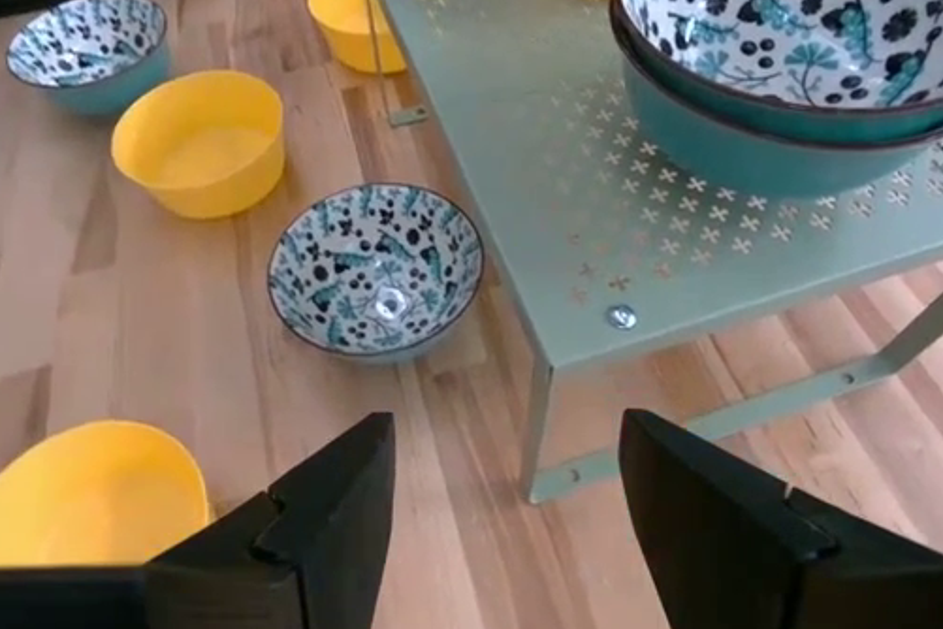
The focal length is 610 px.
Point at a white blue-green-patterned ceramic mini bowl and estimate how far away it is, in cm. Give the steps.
Pixel: (89, 53)
Edges: (8, 53), (168, 53)
Span in pixels = 168 - 8 = 160 px
Real span: about 12.5 cm
Depth = focal length * real span / span in pixels = 610 * 12.5 / 160 = 47.7 cm
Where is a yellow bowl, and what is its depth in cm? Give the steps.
Pixel: (196, 138)
Edges: (111, 144), (283, 144)
Span in pixels = 283 - 111 = 172 px
Real span: about 12.0 cm
Depth = focal length * real span / span in pixels = 610 * 12.0 / 172 = 42.6 cm
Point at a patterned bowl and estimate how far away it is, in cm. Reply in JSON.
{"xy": [825, 55], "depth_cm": 22.4}
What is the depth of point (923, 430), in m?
0.332
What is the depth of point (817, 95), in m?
0.219
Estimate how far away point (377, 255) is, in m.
0.391
